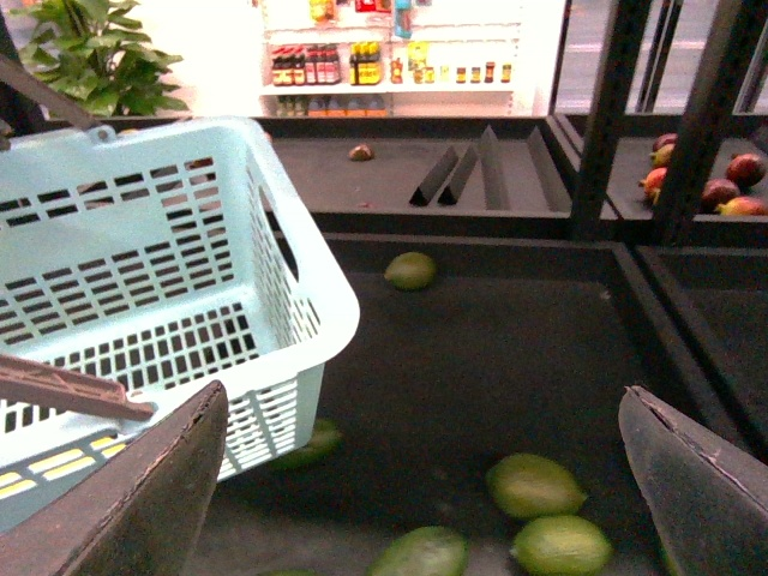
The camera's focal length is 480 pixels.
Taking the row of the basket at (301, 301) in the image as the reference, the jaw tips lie below it.
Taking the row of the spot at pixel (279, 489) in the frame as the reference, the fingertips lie above it.
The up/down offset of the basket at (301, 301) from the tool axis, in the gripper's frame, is 11cm down.
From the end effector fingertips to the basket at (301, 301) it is 26cm.
